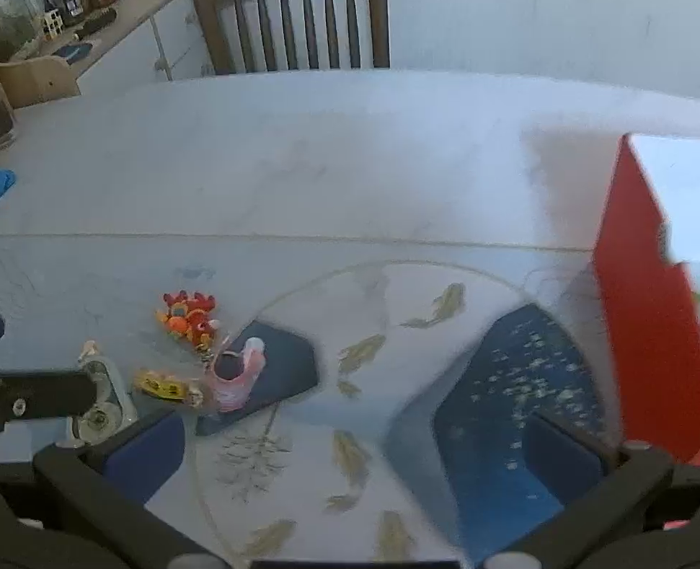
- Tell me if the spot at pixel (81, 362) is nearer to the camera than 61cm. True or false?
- true
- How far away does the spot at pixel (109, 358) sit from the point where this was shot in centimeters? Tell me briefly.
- Roughly 34.4cm from the viewpoint.
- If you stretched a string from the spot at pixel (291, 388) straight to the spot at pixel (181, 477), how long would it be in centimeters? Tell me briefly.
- Just about 8.4cm.
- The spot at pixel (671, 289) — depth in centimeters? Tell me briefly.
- Approximately 21.1cm.
